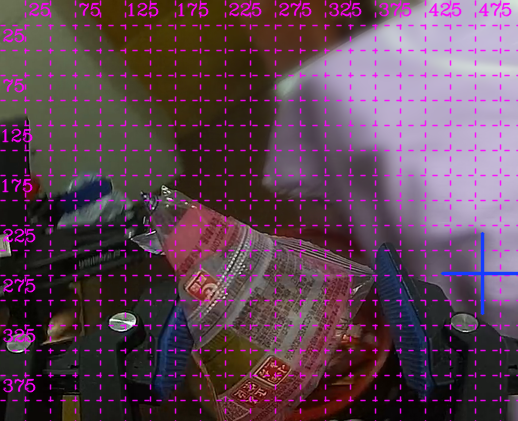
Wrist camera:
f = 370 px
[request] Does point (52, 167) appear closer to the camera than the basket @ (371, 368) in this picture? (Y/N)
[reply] N
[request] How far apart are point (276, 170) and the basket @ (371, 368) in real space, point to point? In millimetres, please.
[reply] Roughly 199 mm
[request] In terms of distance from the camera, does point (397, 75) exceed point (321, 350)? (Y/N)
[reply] Y
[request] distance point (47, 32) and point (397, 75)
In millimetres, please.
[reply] Roughly 1066 mm
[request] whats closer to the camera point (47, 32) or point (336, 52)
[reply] Point (336, 52)
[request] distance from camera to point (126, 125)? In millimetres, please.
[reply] Roughly 1195 mm
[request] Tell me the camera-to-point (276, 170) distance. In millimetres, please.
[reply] Roughly 301 mm
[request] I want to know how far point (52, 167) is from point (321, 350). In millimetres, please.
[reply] Roughly 1318 mm
